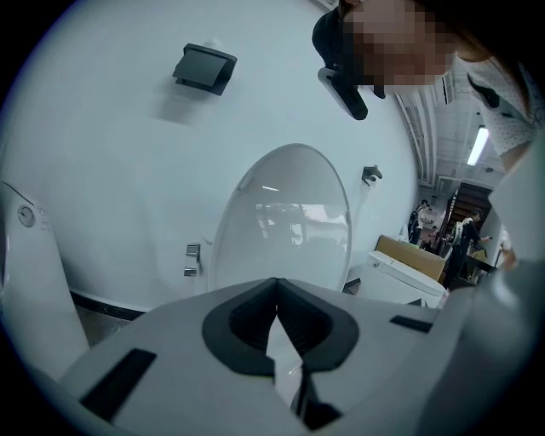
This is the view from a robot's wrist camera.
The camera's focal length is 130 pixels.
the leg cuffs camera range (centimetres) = not visible
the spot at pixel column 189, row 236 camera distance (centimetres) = 40.3
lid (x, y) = column 289, row 221
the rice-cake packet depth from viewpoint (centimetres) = not in frame
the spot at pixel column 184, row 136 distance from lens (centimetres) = 32.1
